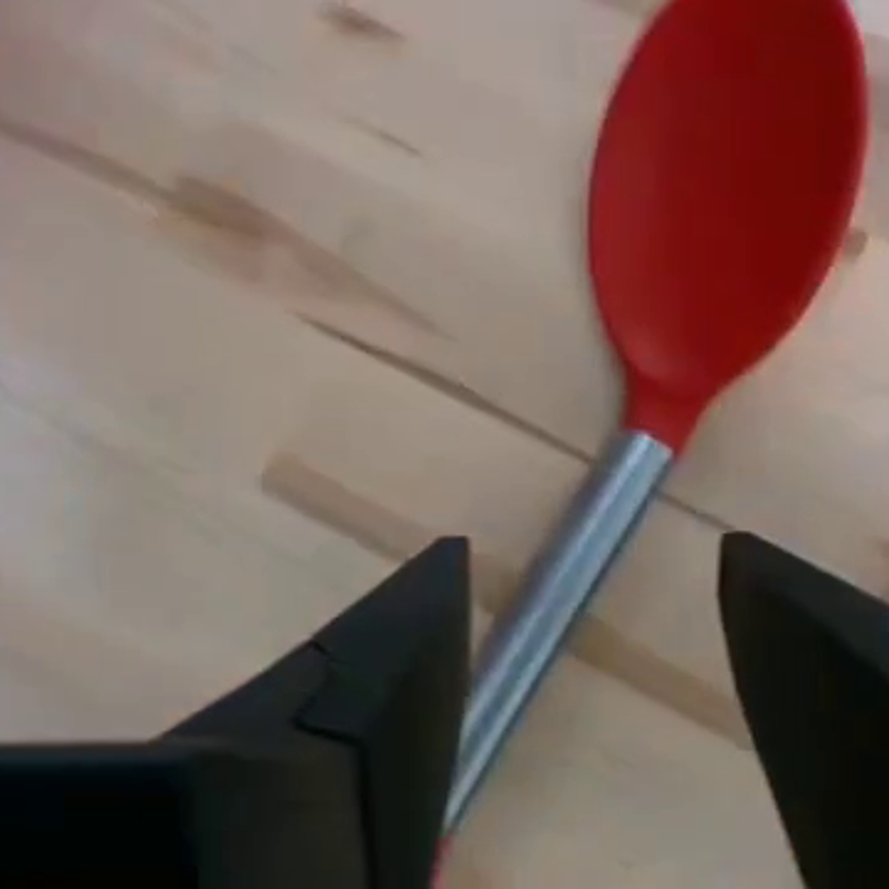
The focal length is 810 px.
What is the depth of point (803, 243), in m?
0.17
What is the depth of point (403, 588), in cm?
8.7
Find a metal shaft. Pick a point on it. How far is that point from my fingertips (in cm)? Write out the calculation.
Where the fingertips would meet: at (612, 577), depth ≈ 10.9 cm
Metal shaft: at (606, 507), depth ≈ 18.6 cm
Forward = object depth - fingertip depth = 18.6 - 10.9 = 7.7 cm
Right of the fingertips ≈ 0.6 cm
Down from the fingertips ≈ -0.3 cm
Total distance = √(forward² + right² + down²) = √(7.7² + 0.6² + (-0.3)²) = 7.7 cm
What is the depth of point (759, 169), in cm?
17.8
